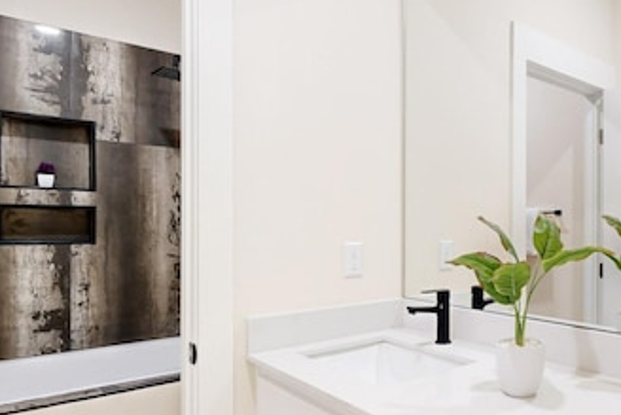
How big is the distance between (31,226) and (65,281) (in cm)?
34

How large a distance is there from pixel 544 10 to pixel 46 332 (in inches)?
113

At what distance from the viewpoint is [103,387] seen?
2281 mm

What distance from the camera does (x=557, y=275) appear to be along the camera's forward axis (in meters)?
1.24

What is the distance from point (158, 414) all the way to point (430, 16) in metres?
2.07

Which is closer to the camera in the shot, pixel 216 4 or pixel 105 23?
pixel 216 4

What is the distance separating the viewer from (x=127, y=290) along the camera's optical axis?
314 cm

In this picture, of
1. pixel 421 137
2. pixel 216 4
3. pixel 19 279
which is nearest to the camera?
pixel 216 4

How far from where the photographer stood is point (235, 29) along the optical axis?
1466 millimetres

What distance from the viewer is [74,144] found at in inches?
121

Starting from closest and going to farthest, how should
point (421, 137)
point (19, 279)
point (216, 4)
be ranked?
point (216, 4) → point (421, 137) → point (19, 279)

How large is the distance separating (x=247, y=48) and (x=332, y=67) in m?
0.30

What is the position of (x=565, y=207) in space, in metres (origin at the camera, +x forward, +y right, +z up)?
(1.28, 0.72, 0.00)

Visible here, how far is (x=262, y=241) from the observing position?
4.92ft

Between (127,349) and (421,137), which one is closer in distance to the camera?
(421,137)

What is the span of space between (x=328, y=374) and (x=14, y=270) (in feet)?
7.36

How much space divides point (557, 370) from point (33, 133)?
2.88 meters

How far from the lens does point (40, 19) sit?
2.95 metres

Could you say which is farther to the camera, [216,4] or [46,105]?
[46,105]

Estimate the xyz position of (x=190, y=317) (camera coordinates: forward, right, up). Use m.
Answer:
(1.41, -0.31, -0.30)

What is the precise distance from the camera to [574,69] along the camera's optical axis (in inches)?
49.6

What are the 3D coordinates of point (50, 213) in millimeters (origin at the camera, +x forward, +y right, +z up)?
(2988, -1381, -42)

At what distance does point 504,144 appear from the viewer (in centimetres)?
151
